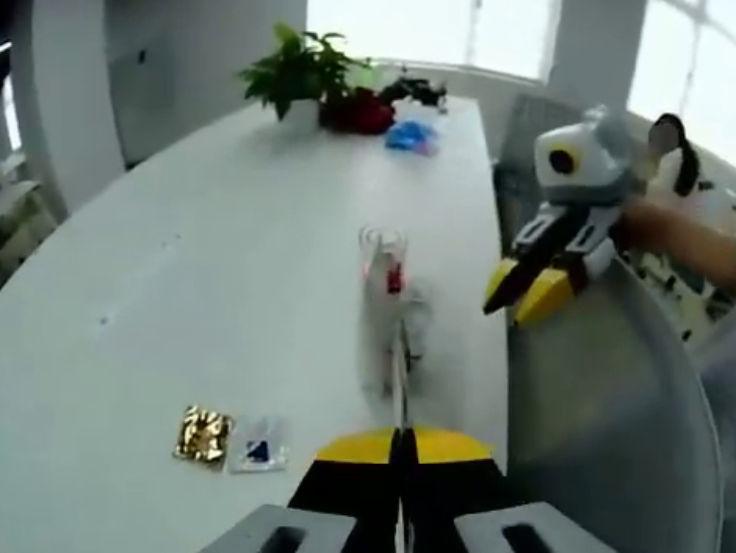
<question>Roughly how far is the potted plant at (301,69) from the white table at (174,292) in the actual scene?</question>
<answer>Roughly 0.77 meters</answer>
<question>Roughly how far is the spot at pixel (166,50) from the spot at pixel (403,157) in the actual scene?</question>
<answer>Roughly 2.60 meters</answer>
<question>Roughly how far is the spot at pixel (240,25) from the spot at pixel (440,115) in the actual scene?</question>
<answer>Roughly 1.81 meters</answer>
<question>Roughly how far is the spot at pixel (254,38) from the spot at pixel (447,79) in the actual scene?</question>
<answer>Roughly 1.43 meters</answer>
